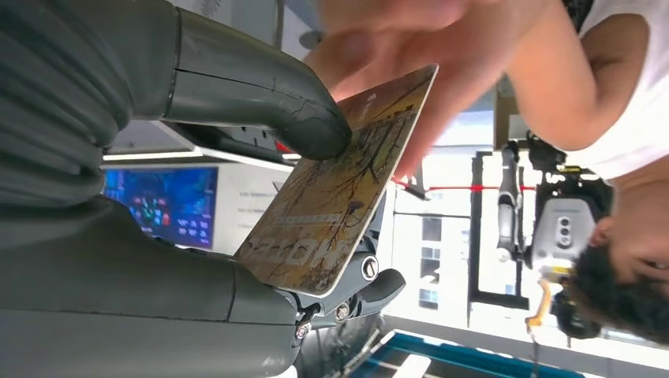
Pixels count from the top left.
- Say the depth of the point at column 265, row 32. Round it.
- Roughly 4 ft.
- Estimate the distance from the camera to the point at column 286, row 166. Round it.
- Roughly 4 ft.
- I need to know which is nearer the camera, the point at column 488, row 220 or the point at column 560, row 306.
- The point at column 560, row 306.
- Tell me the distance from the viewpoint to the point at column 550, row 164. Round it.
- Roughly 5 ft.
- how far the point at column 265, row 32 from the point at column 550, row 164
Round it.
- Roughly 4 ft.
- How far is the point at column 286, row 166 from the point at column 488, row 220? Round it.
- Roughly 13 ft.
